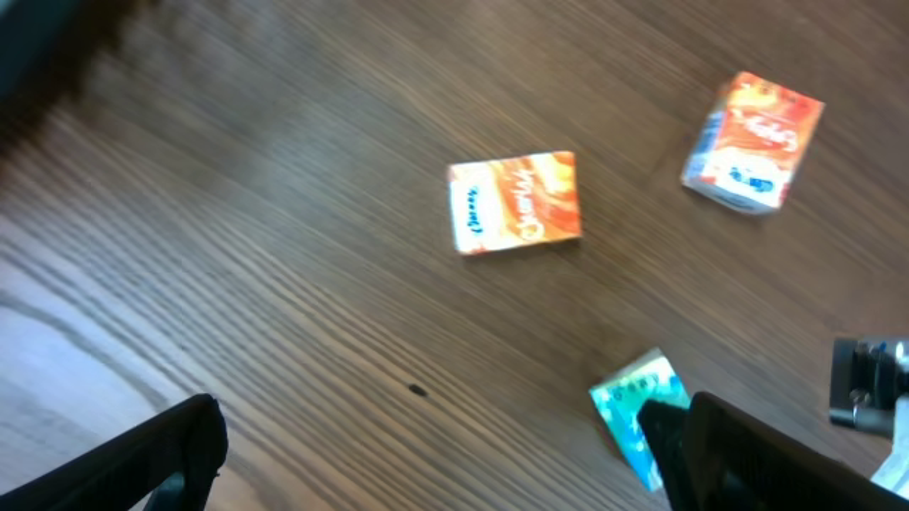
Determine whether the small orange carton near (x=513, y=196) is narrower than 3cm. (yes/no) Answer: No.
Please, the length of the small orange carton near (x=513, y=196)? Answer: I'd put the small orange carton near (x=513, y=196) at 7.3cm.
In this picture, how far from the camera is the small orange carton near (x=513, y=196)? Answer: 26.2cm from the camera.
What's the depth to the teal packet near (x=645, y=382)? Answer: 27.8cm, roughly.
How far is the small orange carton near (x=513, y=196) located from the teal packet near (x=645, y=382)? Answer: About 13.9cm.
